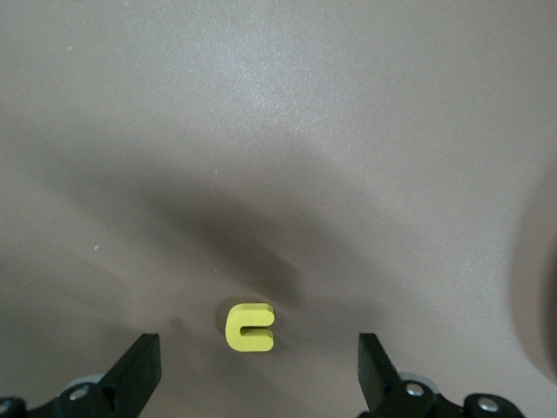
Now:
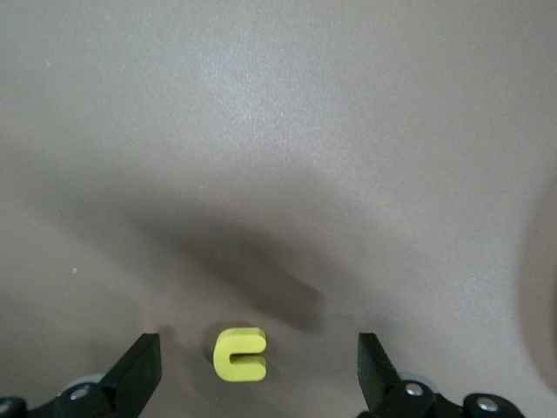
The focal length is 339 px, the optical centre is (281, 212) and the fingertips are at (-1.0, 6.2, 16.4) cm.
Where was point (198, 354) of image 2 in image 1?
[211, 326]
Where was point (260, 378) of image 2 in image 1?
[268, 349]
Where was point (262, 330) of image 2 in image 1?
[271, 306]
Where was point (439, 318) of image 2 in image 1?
[436, 298]
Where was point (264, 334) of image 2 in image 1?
[273, 309]
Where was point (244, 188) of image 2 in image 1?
[256, 173]
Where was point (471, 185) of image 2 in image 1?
[472, 174]
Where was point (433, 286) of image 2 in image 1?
[431, 269]
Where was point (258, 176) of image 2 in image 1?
[270, 161]
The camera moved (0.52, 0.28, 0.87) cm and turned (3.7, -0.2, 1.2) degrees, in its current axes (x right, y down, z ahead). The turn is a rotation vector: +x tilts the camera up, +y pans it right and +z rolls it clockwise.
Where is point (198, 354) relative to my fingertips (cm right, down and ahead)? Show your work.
In image 1: (211, 326)
Lens distortion: small
Without the rotation = (211, 326) rotated by (-3.7, 0.2, -1.2) degrees = (213, 352)
Parallax in x = 213 − 198 = 15 px
Pixels from centre = 213 − 281 = -68 px
Depth = (focal length × move right − pixels from centre × move ahead) / parallax = (339 × 0.52 − (-68) × 0.87) / 15 = (176.28 − (-59.16)) / 15 = 235.44 / 15 = 15.7 cm
Right of the camera = (x − centre x) × depth / focal length = (198 − 281) × 15.7 / 339 = -3.8 cm
Down from the camera = (y − centre y) × depth / focal length = (354 − 212) × 15.7 / 339 = 6.6 cm
From the fingertips = (right, down, depth) − fingertips = (-3.8, 6.6, 15.7) − (-1.0, 6.2, 16.4) = (-2.8, 0.4, -0.7) cm
Would the fingertips close on that exact spot? maybe
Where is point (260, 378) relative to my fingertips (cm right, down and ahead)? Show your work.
In image 1: (268, 349)
Lens distortion: small
Without the rotation = (268, 349) rotated by (-3.7, 0.2, -1.2) degrees = (272, 375)
Parallax in x = 272 − 260 = 12 px
Pixels from centre = 272 − 281 = -9 px
Depth = (focal length × move right − pixels from centre × move ahead) / parallax = (339 × 0.52 − (-9) × 0.87) / 12 = (176.28 − (-7.83)) / 12 = 184.11 / 12 = 15.3 cm
Right of the camera = (x − centre x) × depth / focal length = (260 − 281) × 15.3 / 339 = -0.9 cm
Down from the camera = (y − centre y) × depth / focal length = (378 − 212) × 15.3 / 339 = 7.5 cm
From the fingertips = (right, down, depth) − fingertips = (-0.9, 7.5, 15.3) − (-1.0, 6.2, 16.4) = (0.1, 1.3, -1.1) cm
Would the fingertips close on that exact spot? maybe
